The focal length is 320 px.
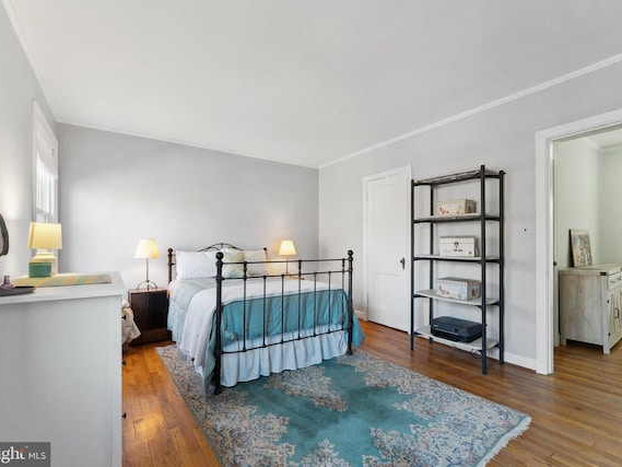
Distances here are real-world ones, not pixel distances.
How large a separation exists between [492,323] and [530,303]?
45 cm

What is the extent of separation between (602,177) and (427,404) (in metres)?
5.01

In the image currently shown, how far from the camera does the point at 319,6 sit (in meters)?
1.89

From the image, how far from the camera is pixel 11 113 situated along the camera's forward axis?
6.91 feet

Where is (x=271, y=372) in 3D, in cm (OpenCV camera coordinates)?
(-34, 121, 281)

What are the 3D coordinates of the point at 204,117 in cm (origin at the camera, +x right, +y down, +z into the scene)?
(-117, -129, 363)

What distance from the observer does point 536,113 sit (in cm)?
280

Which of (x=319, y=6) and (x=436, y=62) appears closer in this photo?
(x=319, y=6)

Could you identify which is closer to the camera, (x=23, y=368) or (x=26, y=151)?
(x=23, y=368)

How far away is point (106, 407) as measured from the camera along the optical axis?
55.8 inches

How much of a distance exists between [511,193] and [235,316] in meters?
2.75

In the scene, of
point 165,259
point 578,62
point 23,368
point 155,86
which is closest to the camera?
point 23,368

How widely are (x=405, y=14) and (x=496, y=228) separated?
7.06 ft

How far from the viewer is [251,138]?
14.1 ft

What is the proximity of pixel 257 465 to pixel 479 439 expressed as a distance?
129 centimetres

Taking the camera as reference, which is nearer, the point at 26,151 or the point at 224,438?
the point at 224,438

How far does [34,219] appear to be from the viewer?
8.82 feet

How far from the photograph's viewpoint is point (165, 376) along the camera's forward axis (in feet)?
9.38

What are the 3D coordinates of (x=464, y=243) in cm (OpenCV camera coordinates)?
(155, 10, 317)

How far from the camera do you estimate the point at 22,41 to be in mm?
2289

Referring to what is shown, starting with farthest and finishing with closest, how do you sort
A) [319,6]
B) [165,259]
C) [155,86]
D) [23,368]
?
[165,259], [155,86], [319,6], [23,368]

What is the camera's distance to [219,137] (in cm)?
429

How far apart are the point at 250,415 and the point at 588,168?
546 cm
